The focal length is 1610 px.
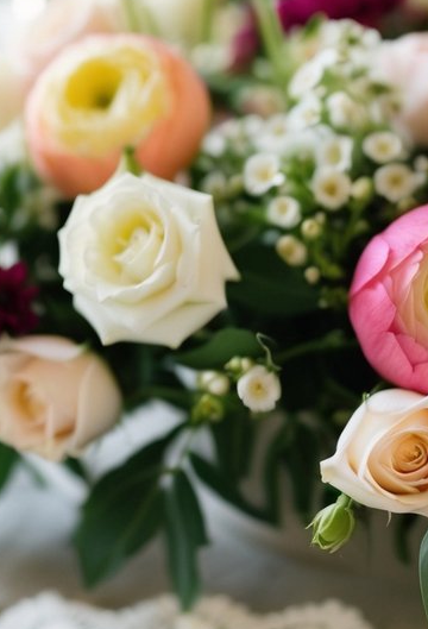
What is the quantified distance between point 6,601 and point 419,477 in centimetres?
30

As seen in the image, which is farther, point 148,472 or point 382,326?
point 148,472

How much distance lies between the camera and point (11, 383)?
2.70ft

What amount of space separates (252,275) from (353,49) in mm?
164

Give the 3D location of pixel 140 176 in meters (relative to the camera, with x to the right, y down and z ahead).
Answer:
(-0.03, -0.06, 0.75)

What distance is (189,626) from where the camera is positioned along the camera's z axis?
81 cm

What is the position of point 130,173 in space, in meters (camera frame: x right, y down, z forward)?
(-0.04, -0.07, 0.76)

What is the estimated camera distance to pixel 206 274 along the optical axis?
2.41ft

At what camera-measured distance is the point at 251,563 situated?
3.01 ft

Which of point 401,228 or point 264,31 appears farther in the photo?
point 264,31

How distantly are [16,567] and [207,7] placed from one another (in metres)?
0.42

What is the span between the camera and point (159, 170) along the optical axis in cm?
86

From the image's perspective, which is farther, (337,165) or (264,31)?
(264,31)

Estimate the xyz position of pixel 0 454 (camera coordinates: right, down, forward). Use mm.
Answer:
(-120, 79, 903)

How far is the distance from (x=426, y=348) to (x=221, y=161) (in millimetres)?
227

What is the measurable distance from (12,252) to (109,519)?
7.3 inches

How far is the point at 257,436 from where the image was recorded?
33.8 inches

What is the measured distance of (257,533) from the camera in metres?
0.92

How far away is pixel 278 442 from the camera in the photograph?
83cm

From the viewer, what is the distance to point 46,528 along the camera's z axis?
950mm

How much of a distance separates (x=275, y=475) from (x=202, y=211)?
0.58ft
